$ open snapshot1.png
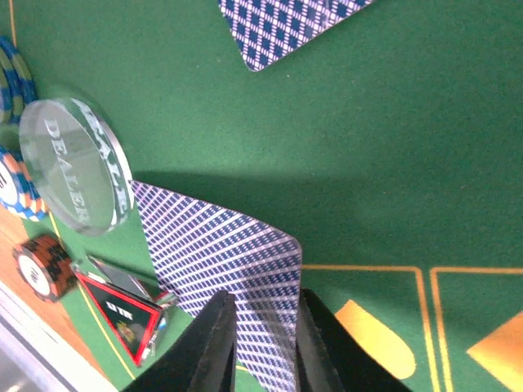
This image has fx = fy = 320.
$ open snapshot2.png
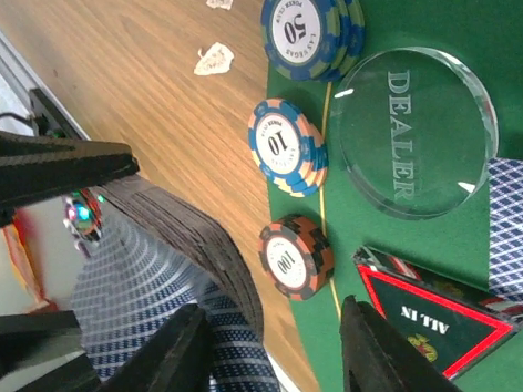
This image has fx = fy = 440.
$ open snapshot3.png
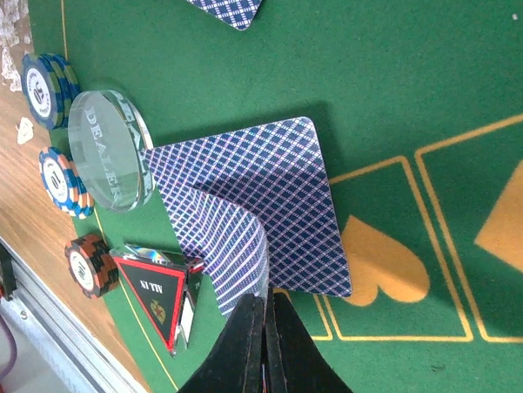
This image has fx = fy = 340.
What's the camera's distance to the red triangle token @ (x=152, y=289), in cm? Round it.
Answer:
roughly 17 centimeters
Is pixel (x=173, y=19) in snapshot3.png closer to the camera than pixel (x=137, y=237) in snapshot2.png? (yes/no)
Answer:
no
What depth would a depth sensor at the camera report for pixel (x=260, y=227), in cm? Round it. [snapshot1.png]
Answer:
roughly 10 centimeters
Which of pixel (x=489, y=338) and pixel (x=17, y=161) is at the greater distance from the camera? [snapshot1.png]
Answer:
pixel (x=17, y=161)
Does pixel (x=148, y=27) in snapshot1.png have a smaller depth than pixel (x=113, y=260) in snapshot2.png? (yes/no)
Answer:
yes
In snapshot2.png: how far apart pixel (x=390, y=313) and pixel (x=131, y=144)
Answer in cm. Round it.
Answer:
roughly 24 centimeters
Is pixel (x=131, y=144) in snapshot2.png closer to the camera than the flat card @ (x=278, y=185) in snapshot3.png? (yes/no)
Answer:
no
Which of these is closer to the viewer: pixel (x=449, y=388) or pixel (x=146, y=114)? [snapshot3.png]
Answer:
pixel (x=449, y=388)
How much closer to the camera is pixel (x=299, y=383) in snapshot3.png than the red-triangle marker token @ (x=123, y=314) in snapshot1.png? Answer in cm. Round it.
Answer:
10 centimeters
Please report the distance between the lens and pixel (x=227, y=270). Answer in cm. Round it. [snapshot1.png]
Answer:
roughly 11 centimeters
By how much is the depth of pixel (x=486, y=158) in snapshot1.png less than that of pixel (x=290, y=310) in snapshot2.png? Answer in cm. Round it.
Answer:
18 centimeters
